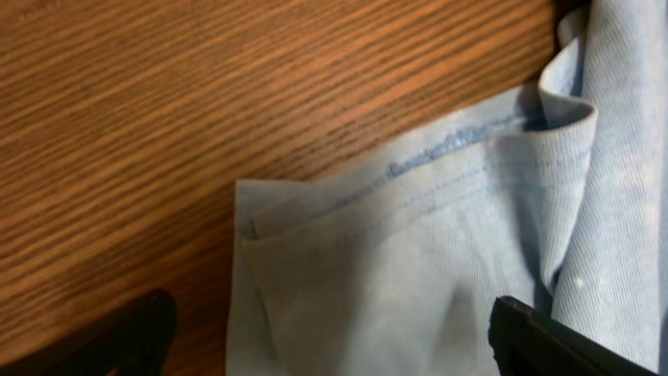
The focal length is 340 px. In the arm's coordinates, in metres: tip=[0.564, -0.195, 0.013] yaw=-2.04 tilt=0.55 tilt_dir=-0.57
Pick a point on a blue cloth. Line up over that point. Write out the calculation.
Blue cloth: pixel (506, 204)
Where the gripper would land: (329, 295)
Error right in the image ≈ 0.062 m
Error up in the image ≈ 0.030 m
Image right, in the arm's axes = (cos(yaw), sin(yaw)) = (cos(-2.04), sin(-2.04)) = (-0.452, -0.892)
Image up, in the arm's axes = (-sin(yaw), cos(yaw)) = (0.892, -0.452)
Move = error right × image right + error up × image up = 0.062 × (-0.452, -0.892) + 0.030 × (0.892, -0.452) = (-0.001, -0.069) m
Target = tip + move = (0.564, -0.195) + (-0.001, -0.069) = (0.563, -0.264) m
Length of the move = √((-0.001)² + (-0.069)²) = 0.069 m
Lined up before the move (within 0.02 m)? 0.069 ≥ 0.02, so no
